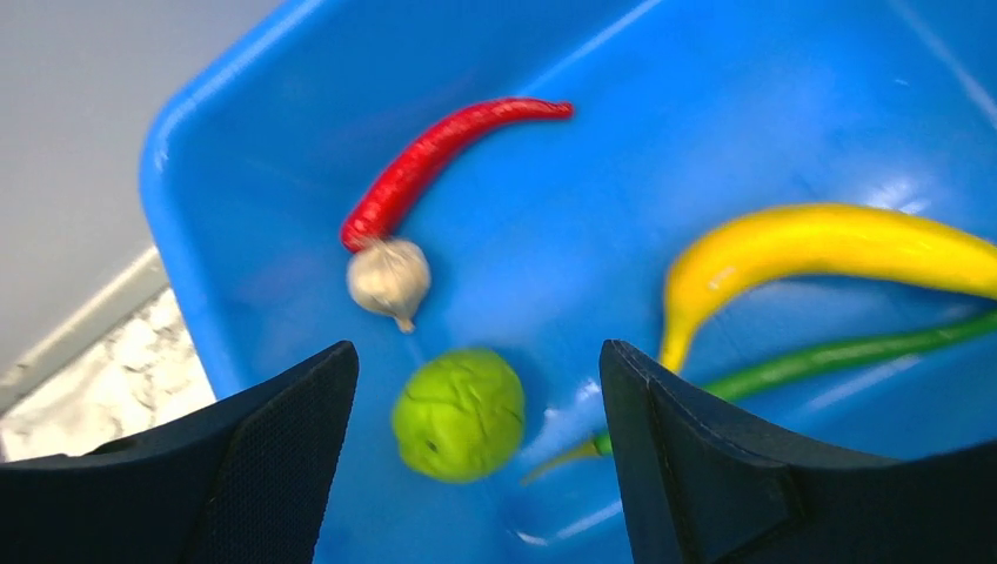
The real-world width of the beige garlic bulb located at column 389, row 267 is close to 1.8 in.
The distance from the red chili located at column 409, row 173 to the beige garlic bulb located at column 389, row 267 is 2.5 in.
